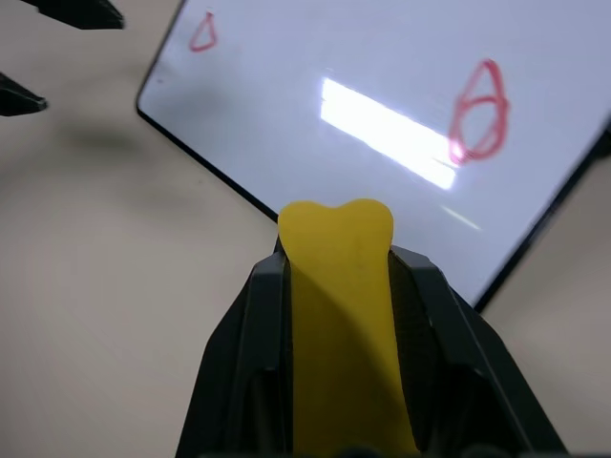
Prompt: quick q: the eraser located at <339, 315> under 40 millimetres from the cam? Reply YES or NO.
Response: NO

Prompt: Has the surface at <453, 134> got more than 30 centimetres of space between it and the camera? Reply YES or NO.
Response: NO

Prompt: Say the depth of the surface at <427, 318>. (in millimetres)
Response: 68 millimetres

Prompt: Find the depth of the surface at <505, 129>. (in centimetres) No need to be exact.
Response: 16 centimetres

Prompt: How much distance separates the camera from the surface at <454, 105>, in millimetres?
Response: 171 millimetres

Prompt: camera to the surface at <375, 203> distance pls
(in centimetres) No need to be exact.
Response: 10 centimetres

